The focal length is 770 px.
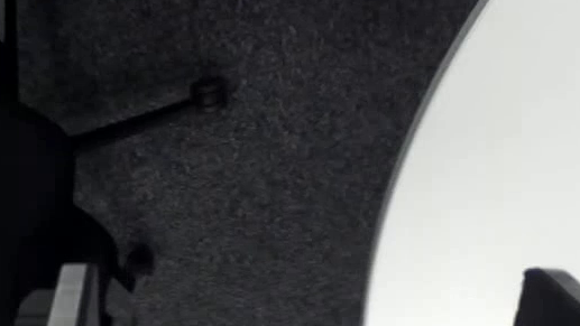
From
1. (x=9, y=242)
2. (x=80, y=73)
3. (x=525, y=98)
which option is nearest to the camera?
(x=525, y=98)

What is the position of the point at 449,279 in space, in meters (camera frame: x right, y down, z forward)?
(0.129, 0.098, 0.670)

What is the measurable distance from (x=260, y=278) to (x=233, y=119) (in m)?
0.322

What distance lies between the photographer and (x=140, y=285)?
148.1 centimetres

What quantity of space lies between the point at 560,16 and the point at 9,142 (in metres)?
0.606

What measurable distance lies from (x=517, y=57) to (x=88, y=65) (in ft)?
2.941

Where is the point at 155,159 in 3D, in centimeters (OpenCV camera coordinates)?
(-24.8, -0.6, 139.3)

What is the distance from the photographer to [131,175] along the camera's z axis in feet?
4.601

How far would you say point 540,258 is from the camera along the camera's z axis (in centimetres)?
66.4

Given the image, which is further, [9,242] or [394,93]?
[394,93]

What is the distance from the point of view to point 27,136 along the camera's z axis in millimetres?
893

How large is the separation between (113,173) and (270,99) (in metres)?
0.321

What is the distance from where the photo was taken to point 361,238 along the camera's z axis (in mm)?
1453

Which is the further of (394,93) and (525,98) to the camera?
(394,93)

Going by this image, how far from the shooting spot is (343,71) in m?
1.346

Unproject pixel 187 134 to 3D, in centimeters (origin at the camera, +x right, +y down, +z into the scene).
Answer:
(-18.6, -5.1, 137.9)

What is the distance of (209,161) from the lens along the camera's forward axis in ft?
4.582

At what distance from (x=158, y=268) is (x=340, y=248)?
0.347m

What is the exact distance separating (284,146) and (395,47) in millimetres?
248

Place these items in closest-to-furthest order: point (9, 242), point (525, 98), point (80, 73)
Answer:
point (525, 98) < point (9, 242) < point (80, 73)

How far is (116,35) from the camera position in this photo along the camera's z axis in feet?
4.307

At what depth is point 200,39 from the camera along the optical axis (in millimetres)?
1321
